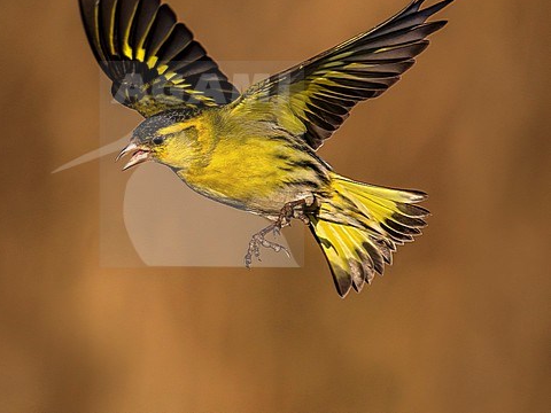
The flying bird appears at a camera distance of 54.7 cm.
Measured from the camera, the surface at <210, 176> is 52.0 cm away.
The estimated depth of the surface at <293, 123> from the camera is 55.7 cm.
In this image, the depth of the surface at <108, 17> is roughly 53.1 cm.
As far as I can tell, the surface at <185, 64> is 58.4 cm from the camera.
Between the surface at <185, 64> and the flying bird at <260, 121>, the distance is 5.2 cm.
The 3D distance between the surface at <108, 17> and the surface at <293, 123> comes to 8.3 cm.
